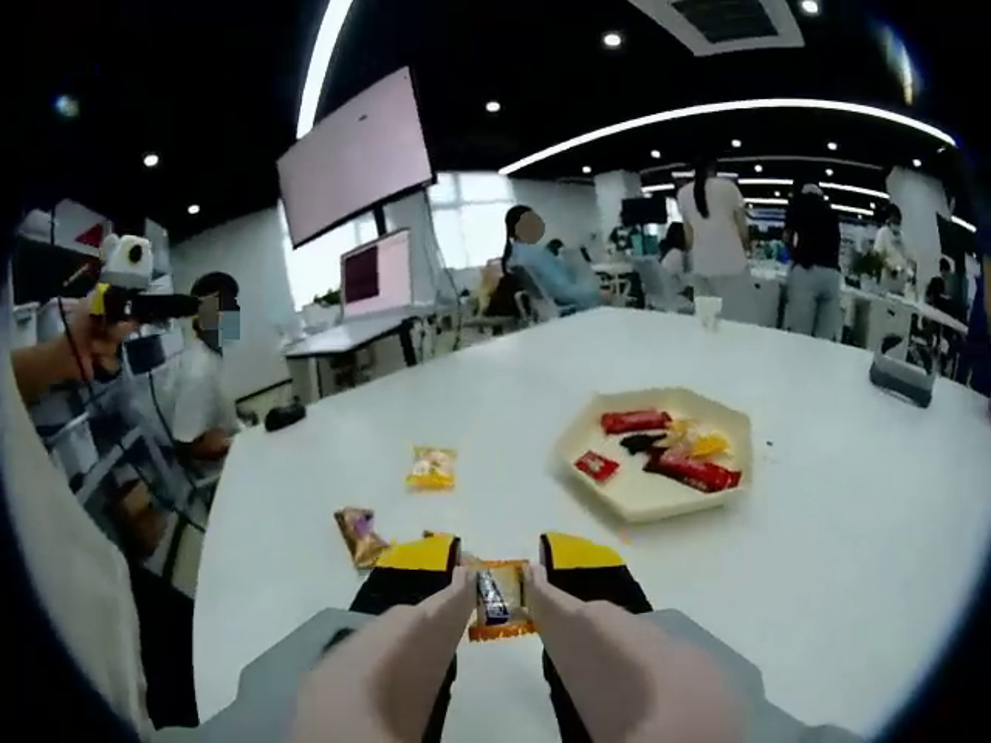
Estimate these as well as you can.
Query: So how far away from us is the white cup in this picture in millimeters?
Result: Approx. 662 mm.
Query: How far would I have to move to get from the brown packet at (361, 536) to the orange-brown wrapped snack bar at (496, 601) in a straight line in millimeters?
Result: Approx. 198 mm.
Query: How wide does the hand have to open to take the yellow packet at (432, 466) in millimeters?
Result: Approx. 49 mm.
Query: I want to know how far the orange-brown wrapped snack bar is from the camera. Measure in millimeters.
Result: Approx. 99 mm.
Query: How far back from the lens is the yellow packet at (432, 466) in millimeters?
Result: Approx. 342 mm.
